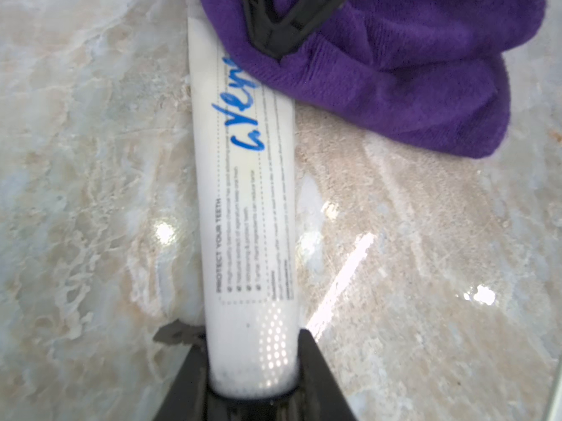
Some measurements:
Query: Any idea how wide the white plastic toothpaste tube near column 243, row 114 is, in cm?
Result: 3.3cm
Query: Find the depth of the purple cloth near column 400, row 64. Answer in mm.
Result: 122mm
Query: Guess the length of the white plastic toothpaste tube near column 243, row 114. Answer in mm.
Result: 105mm
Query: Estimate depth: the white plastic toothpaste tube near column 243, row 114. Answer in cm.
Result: 11.0cm
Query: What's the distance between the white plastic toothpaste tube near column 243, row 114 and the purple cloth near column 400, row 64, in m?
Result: 0.072m
